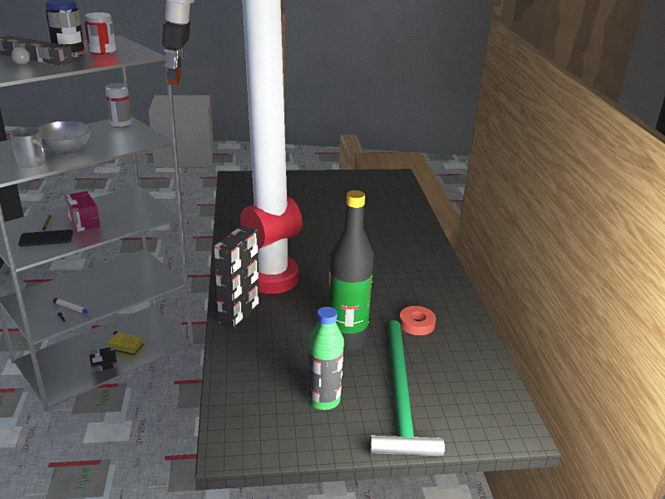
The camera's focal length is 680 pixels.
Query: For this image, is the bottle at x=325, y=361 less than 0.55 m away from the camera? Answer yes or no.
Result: No
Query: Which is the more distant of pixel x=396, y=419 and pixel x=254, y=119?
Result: It would be pixel x=254, y=119.
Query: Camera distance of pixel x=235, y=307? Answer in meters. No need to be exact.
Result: Around 1.3 m.
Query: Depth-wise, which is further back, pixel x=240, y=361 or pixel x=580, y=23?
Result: Pixel x=580, y=23 is the farther one.
